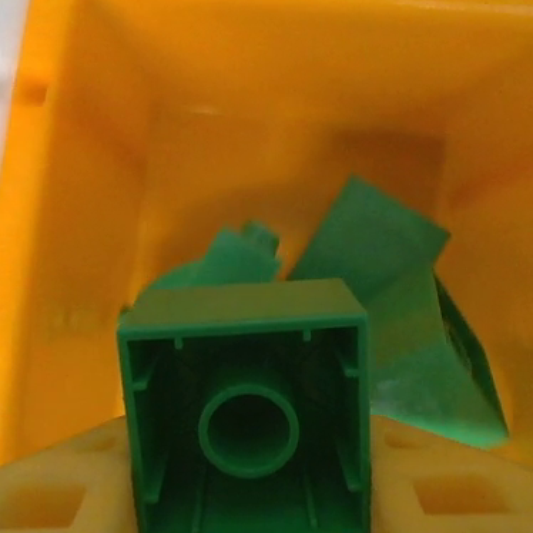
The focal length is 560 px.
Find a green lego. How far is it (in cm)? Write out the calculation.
Location: (247, 388)
Endpoints: (129, 421), (368, 407)
Apparent span = sqrt((368 - 129)**2 + (421 - 407)**2) = 239 px
Physical span ~ 3.0 cm
Distance = focal length * physical span / apparent span = 560 * 3.0 / 239 = 7.0 cm
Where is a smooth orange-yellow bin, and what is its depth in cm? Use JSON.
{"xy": [203, 90], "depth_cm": 16.7}
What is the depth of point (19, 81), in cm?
11.1
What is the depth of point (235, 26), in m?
0.13
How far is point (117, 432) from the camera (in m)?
0.08
